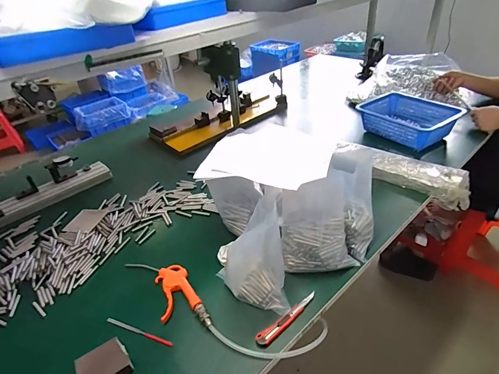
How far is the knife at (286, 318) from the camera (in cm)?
61.9
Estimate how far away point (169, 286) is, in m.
0.672
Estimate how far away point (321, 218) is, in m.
0.618
